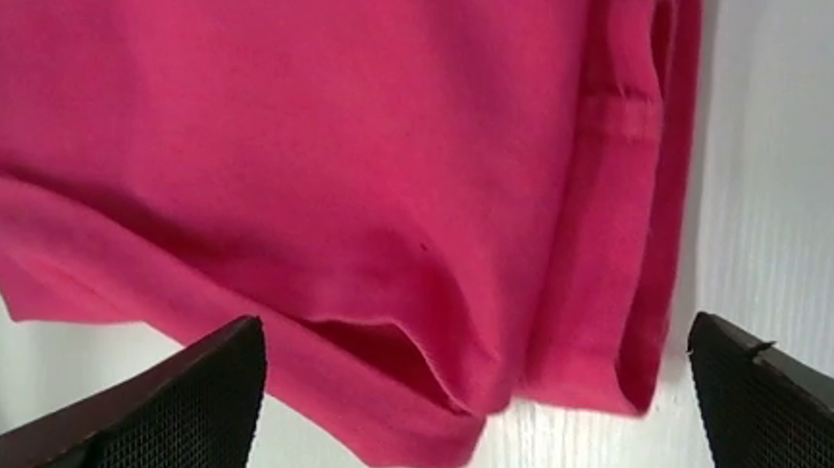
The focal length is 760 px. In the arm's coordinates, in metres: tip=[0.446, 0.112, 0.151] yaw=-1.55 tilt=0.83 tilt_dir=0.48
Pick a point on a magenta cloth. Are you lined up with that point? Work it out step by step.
Magenta cloth: at (336, 64)
Going straight down, the gripper lands at: (624, 248)
Gap right in the image ≈ -0.106 m
Gap up in the image ≈ 0.063 m
Image right, in the arm's axes = (cos(yaw), sin(yaw)) = (cos(-1.55), sin(-1.55)) = (0.021, -1.000)
Image up, in the arm's axes = (-sin(yaw), cos(yaw)) = (1.000, 0.021)
Move = gap right · image right + gap up · image up = -0.106 · (0.021, -1.000) + 0.063 · (1.000, 0.021) = (0.061, 0.107) m
Target = tip + move = (0.446, 0.112) + (0.061, 0.107) = (0.507, 0.219) m
Length of the move = √(0.061² + 0.107²) = 0.123 m
Lined up (within 0.02 m)? 0.123 ≥ 0.02, so no
